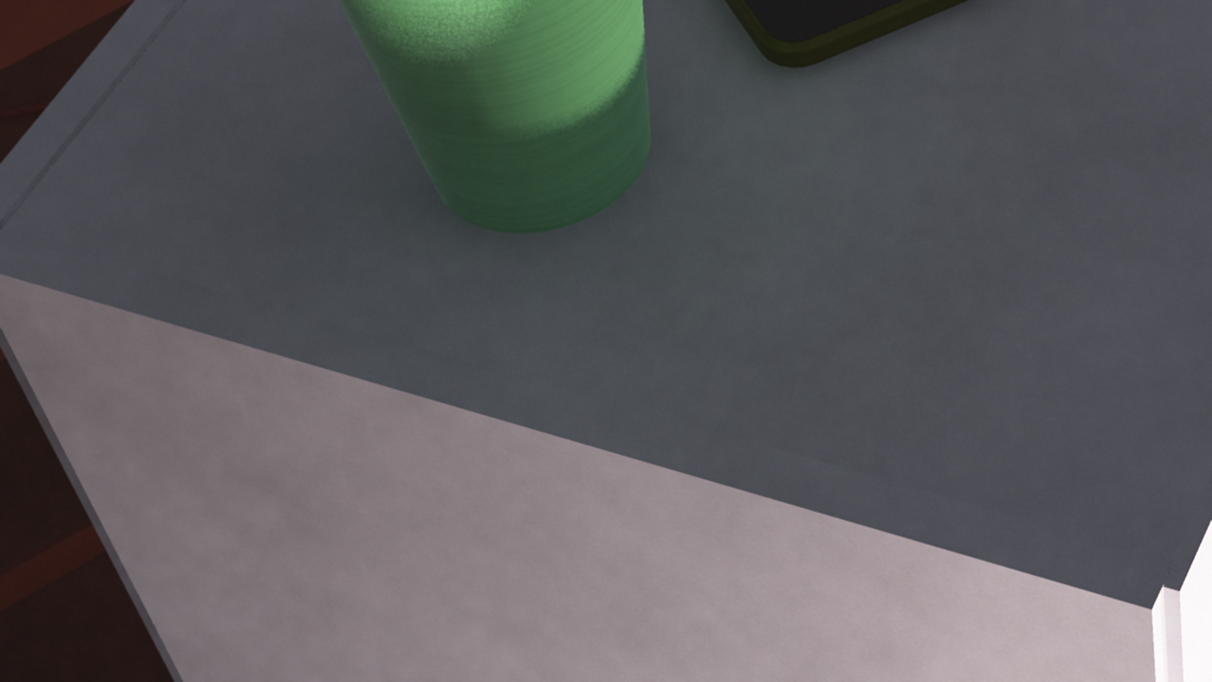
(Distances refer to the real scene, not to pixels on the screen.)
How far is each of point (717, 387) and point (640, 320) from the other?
28 millimetres

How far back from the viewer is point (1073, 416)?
59.1 centimetres

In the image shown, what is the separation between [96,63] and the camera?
725 mm

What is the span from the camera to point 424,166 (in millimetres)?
659

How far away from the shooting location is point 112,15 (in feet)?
7.251

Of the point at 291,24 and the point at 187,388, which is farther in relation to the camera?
the point at 291,24

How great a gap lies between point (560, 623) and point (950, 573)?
131mm

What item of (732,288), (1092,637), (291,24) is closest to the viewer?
(1092,637)

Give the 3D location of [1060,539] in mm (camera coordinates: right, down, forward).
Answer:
(93, 41, 570)

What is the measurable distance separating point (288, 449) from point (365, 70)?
100 mm

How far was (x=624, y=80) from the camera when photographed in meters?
0.633

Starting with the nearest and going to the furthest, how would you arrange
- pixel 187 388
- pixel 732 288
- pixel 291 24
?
pixel 732 288 → pixel 187 388 → pixel 291 24

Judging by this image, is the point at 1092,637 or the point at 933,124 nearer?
the point at 1092,637

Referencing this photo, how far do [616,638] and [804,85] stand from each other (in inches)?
5.55

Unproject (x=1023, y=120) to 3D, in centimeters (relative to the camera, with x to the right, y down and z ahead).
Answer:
(9.8, -5.2, 65.1)

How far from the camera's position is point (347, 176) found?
680mm

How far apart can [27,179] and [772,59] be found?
18.9 cm

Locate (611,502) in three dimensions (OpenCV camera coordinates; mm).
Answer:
(1, 36, 623)

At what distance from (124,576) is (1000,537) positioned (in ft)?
1.037

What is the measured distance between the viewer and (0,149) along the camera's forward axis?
6.983 ft

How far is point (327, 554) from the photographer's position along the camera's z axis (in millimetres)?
710

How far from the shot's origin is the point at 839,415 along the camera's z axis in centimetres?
60.3
